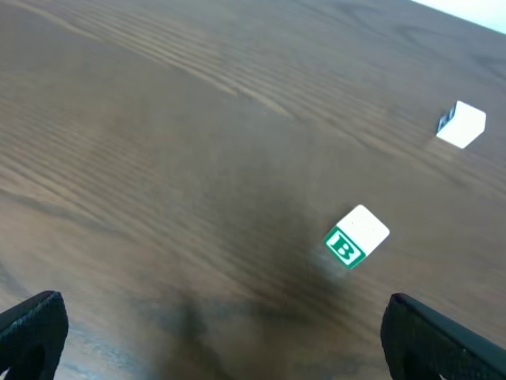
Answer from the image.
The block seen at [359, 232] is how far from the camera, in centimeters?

24.6 cm

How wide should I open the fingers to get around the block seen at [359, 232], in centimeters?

4.1 cm

